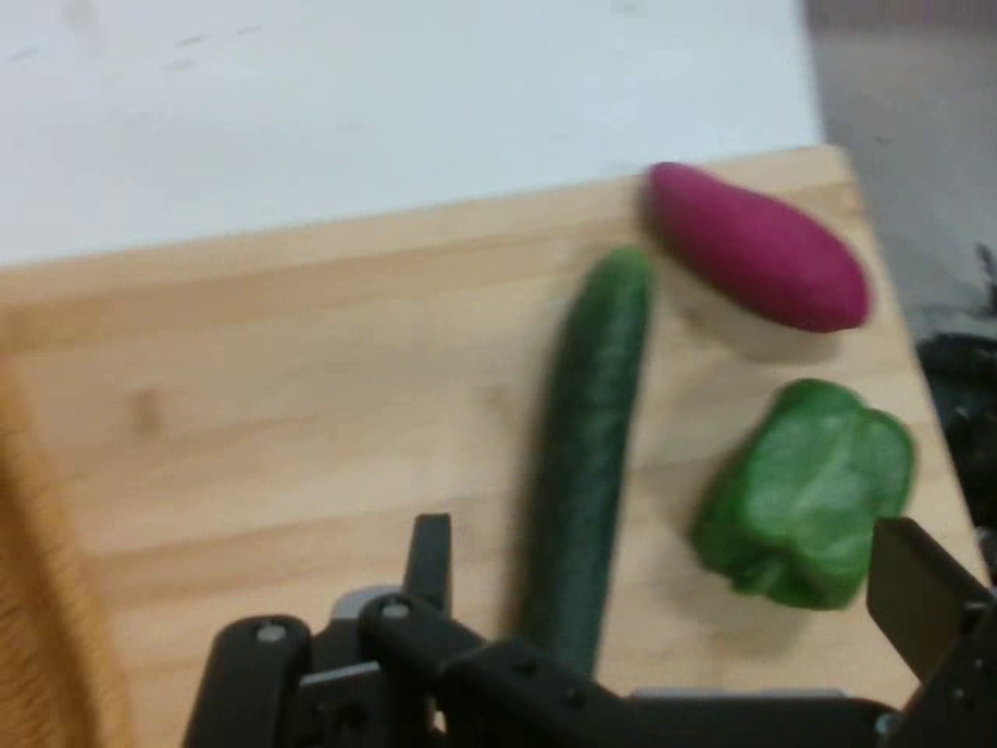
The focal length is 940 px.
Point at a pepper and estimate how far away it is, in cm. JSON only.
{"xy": [784, 525], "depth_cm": 35.1}
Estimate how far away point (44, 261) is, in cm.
43.2
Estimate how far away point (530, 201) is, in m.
0.448
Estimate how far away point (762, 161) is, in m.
0.457
